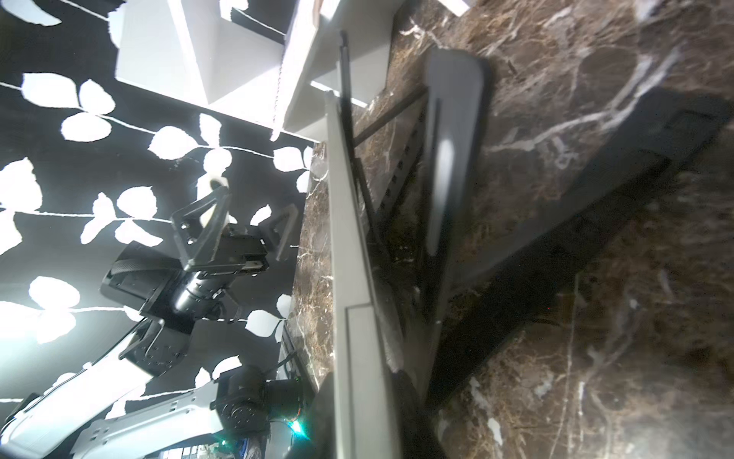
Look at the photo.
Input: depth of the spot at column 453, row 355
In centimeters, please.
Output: Estimated at 19.1 centimeters.
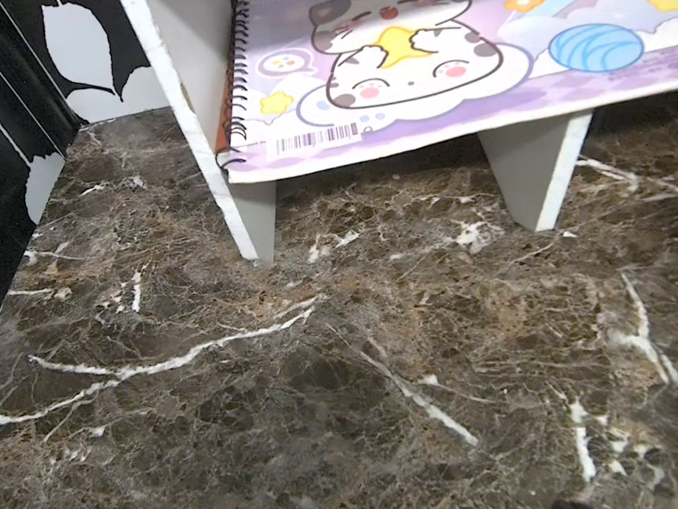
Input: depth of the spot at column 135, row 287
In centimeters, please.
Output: Estimated at 35.2 centimeters.
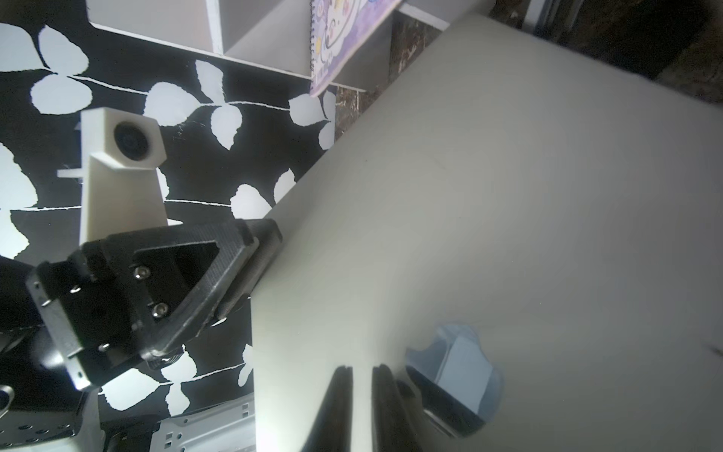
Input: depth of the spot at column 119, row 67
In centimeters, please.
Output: Estimated at 48.2 centimeters.
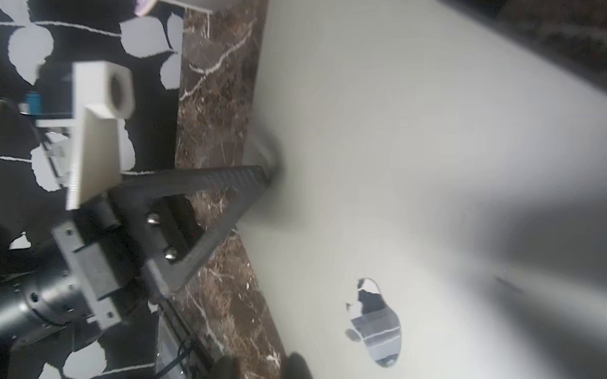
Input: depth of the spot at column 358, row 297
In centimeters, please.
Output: Estimated at 15.4 centimeters.
